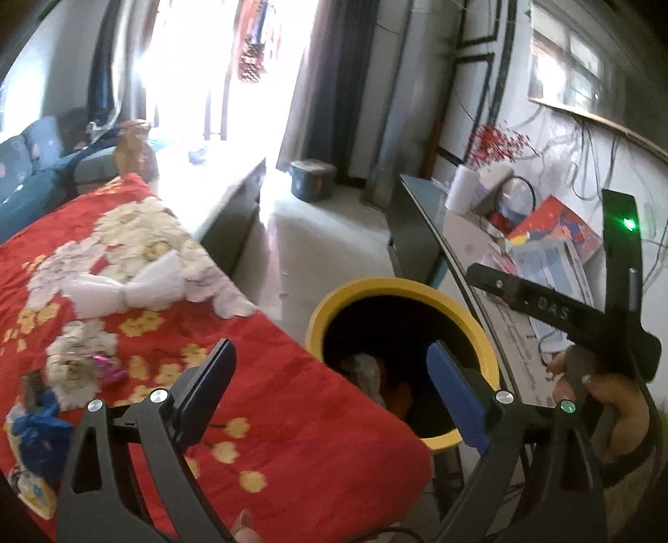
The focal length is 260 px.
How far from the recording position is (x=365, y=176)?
6.721 ft

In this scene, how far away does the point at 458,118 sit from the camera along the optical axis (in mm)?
1318

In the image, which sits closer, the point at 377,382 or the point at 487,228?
the point at 377,382

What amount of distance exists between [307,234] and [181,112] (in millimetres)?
1959

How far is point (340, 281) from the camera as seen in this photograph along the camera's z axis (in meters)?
1.193

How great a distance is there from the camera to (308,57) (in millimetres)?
1348

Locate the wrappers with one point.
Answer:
(36,432)

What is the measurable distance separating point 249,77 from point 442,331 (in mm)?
2992

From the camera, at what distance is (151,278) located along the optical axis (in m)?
0.205

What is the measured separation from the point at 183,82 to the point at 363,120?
1796 mm

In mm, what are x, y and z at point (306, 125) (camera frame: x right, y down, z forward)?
(-190, -1129, 1706)

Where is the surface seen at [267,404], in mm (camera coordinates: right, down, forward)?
(-48, 96, 169)

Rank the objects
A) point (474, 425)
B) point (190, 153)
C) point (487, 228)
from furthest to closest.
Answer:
point (190, 153) → point (487, 228) → point (474, 425)

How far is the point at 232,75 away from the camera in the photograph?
5.580 ft

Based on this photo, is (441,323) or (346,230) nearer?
(441,323)

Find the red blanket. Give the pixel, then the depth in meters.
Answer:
(292,418), 0.164 meters

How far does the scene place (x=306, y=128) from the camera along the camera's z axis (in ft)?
5.644

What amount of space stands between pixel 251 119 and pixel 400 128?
5.183 ft

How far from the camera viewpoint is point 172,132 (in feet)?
4.934
